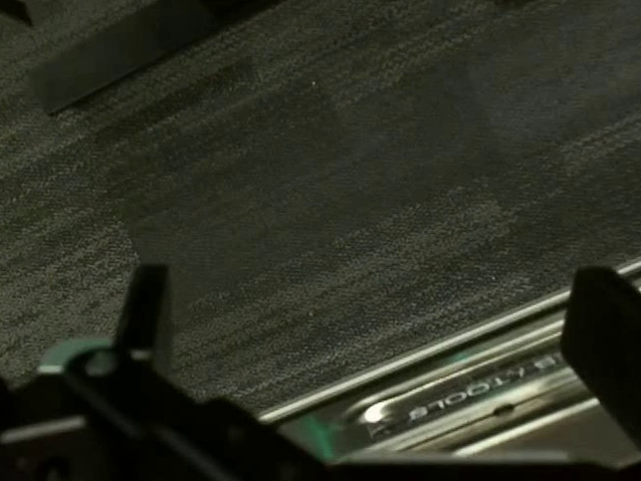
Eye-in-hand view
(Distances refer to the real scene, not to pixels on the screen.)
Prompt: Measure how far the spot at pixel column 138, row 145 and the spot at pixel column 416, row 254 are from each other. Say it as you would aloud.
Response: sixteen inches

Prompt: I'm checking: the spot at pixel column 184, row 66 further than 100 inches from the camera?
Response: no

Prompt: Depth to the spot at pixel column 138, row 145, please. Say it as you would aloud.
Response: forty inches

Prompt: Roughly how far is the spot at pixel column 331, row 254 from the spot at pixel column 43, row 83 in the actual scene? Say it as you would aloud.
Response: nineteen inches

